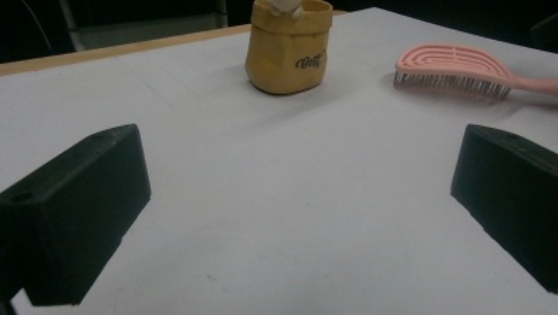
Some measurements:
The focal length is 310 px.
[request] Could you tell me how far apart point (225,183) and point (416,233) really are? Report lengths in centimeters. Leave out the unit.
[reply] 12
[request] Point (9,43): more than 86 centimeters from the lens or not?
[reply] Yes.
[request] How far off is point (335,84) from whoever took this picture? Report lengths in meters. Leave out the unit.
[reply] 0.34
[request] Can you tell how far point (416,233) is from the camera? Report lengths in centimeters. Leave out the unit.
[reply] 18
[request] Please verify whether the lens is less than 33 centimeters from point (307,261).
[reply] Yes.
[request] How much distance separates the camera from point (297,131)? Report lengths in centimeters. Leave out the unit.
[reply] 26
